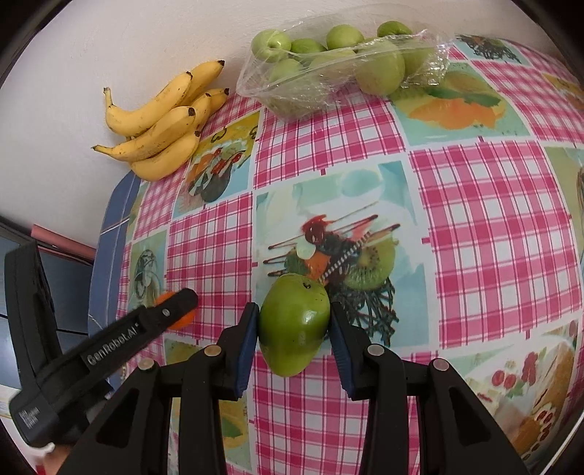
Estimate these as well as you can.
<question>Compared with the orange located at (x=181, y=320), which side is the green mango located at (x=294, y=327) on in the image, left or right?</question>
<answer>right</answer>
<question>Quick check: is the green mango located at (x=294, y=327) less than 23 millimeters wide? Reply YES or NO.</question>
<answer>NO</answer>
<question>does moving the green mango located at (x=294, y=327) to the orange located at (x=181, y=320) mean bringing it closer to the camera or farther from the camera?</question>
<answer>farther</answer>
